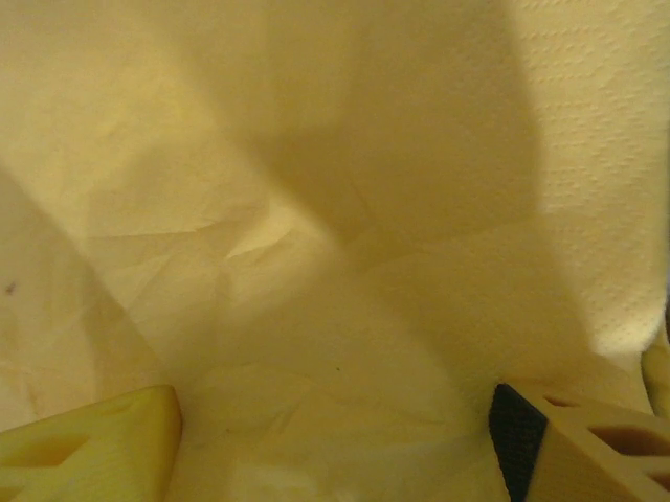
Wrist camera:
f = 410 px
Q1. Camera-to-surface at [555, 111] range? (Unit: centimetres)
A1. 7.6

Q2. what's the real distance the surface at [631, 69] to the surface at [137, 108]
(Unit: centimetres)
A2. 8.9

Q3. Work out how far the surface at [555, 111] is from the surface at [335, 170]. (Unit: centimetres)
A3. 4.2

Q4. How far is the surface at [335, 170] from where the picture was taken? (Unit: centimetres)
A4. 7.7

